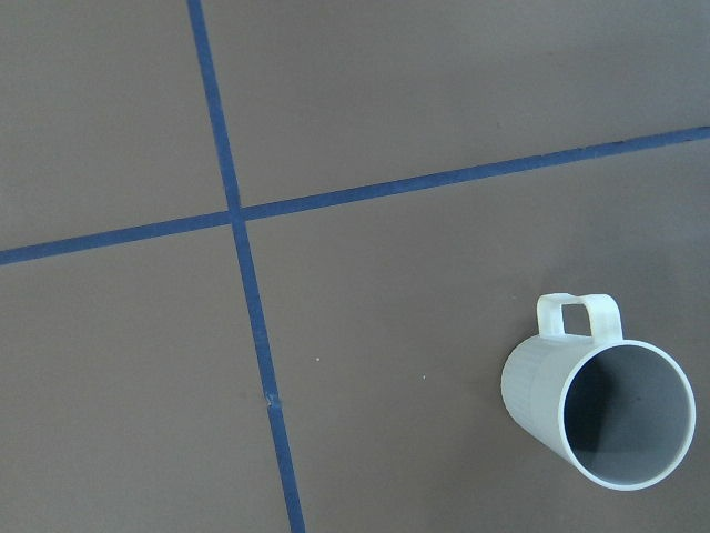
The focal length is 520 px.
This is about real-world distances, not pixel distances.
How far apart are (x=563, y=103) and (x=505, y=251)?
12.3cm

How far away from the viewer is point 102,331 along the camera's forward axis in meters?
0.359

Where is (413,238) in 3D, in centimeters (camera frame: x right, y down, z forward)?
(4.2, -2.3, 38.0)

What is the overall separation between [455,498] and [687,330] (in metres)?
0.218

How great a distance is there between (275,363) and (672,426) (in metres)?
0.255

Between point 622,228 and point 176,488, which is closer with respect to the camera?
point 176,488

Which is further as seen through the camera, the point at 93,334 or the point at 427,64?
the point at 427,64

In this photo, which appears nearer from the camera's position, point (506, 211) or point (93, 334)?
point (93, 334)

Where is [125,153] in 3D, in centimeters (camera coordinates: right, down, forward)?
(-16.3, -8.2, 36.6)

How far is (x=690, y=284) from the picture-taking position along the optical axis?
39.5 centimetres

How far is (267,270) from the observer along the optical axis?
37.1 cm

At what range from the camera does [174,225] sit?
1.202ft

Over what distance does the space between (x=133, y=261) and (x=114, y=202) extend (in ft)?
0.143

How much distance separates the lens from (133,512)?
35.4 centimetres

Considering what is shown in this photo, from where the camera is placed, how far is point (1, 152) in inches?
14.13

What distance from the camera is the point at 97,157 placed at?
364mm

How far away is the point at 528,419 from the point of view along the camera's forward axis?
0.339 metres

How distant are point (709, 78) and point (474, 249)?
0.772 ft

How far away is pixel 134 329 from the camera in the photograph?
1.183ft

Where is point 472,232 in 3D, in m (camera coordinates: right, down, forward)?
(0.087, -0.027, 0.384)

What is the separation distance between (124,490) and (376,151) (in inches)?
11.70
